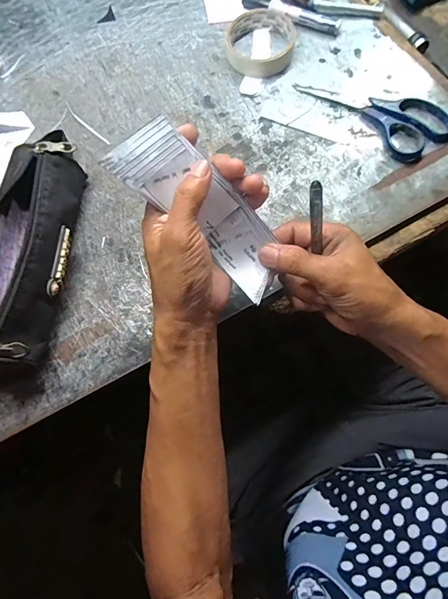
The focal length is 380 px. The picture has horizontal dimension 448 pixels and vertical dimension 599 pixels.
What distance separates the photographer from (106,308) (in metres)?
0.391

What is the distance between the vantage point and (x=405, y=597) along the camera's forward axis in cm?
26.7

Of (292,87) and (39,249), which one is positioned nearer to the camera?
(39,249)

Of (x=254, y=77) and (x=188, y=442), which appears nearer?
(x=188, y=442)

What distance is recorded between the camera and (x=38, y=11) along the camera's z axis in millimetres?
496

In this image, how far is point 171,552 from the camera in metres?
0.302

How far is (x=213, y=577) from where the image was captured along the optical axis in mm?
317

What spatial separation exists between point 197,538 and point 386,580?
0.458 ft

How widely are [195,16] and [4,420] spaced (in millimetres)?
527

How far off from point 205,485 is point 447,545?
0.179m

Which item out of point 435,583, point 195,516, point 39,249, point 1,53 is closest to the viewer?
point 435,583

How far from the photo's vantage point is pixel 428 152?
40.6 centimetres

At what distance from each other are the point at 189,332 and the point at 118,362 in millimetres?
117

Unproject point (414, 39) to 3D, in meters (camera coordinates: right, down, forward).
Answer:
(0.237, -0.323, 0.455)

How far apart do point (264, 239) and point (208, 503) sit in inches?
8.62

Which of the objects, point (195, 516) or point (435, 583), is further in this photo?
point (195, 516)

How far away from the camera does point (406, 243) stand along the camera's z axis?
39.0cm

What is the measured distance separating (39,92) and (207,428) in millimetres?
444

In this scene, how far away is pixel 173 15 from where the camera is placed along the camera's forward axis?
488 mm

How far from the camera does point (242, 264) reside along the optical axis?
31.6cm

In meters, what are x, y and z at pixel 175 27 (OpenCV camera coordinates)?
(-0.063, -0.358, 0.482)

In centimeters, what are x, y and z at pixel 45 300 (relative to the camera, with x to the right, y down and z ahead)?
(-16.5, 0.0, 35.7)

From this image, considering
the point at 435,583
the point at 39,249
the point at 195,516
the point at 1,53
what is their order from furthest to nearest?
the point at 1,53 > the point at 39,249 > the point at 195,516 > the point at 435,583
